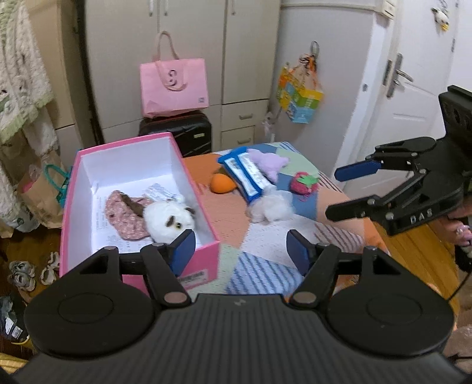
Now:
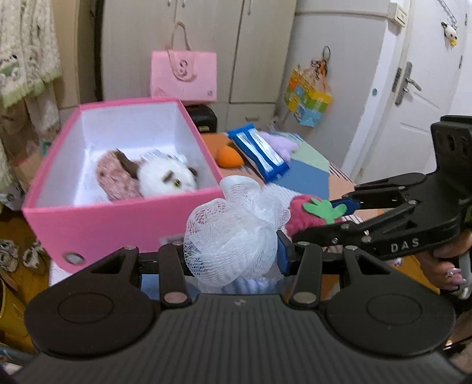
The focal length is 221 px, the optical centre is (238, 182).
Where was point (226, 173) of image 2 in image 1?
[221, 198]
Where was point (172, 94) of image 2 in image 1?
[164, 107]
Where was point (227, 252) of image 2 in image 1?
hidden
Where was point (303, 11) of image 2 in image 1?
[289, 5]
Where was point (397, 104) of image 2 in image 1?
[388, 96]
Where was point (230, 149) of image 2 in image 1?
[221, 176]
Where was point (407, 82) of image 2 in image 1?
[398, 74]
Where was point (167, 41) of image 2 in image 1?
[154, 52]
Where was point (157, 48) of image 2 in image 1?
[144, 61]
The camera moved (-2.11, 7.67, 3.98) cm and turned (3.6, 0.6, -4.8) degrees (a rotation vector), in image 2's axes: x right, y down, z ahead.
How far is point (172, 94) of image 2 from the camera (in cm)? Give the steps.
In image 1: (164, 107)
Lens distortion: too large to triangulate
Depth by eye ≈ 92.0 cm
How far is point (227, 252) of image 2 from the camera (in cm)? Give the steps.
In image 1: hidden, so can't triangulate
Depth by eye ≈ 10.5 cm
